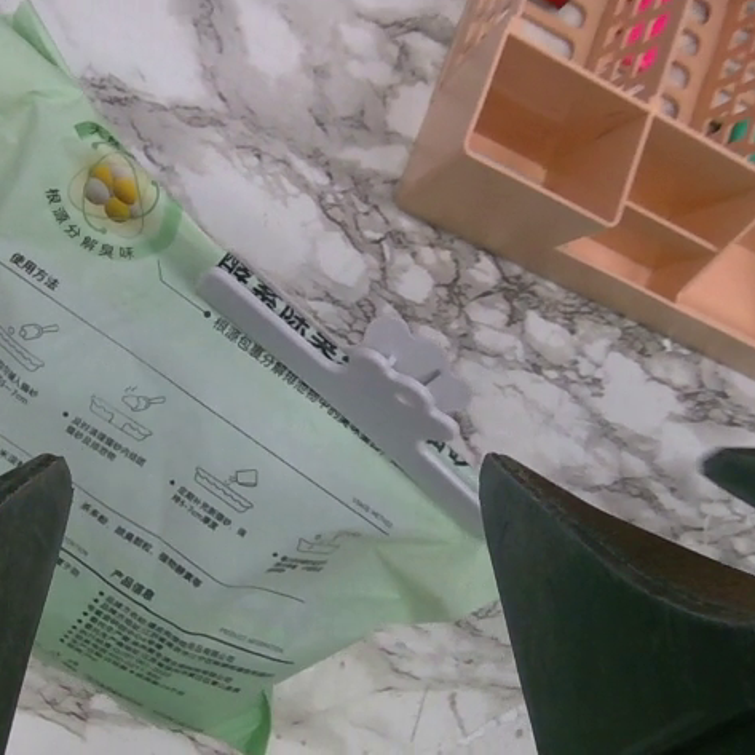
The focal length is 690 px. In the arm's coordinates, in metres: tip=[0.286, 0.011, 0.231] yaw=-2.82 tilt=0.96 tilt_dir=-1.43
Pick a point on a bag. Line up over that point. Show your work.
Bag: at (259, 543)
Where the gripper would land: (215, 450)
Gap right in the picture ≈ 0.017 m
Gap up in the picture ≈ -0.034 m
Picture right, in the arm's axes = (cos(yaw), sin(yaw)) = (cos(-2.82), sin(-2.82)) = (-0.949, -0.316)
Picture up, in the arm's axes = (-sin(yaw), cos(yaw)) = (0.316, -0.949)
Move = gap right * picture right + gap up * picture up = 0.017 * (-0.949, -0.316) + (-0.034) * (0.316, -0.949) = (-0.027, 0.027) m
New position = tip + move = (0.286, 0.011) + (-0.027, 0.027) = (0.259, 0.038) m
Length of the move = sqrt((-0.027)^2 + 0.027^2) = 0.038 m
Lined up before moving (within 0.02 m)? 0.038 >= 0.02, so no
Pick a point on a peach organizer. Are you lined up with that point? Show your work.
Peach organizer: at (696, 147)
Where the gripper would land: (215, 450)
Gap right in the picture ≈ 0.239 m
Gap up in the picture ≈ 0.145 m
Picture right, in the arm's axes = (cos(yaw), sin(yaw)) = (cos(-2.82), sin(-2.82)) = (-0.949, -0.316)
Picture up, in the arm's axes = (-sin(yaw), cos(yaw)) = (0.316, -0.949)
Move = gap right * picture right + gap up * picture up = 0.239 * (-0.949, -0.316) + 0.145 * (0.316, -0.949) = (-0.181, -0.213) m
New position = tip + move = (0.286, 0.011) + (-0.181, -0.213) = (0.105, -0.202) m
Length of the move = sqrt((-0.181)^2 + (-0.213)^2) = 0.280 m
Lined up (within 0.02 m)? 0.280 >= 0.02, so no
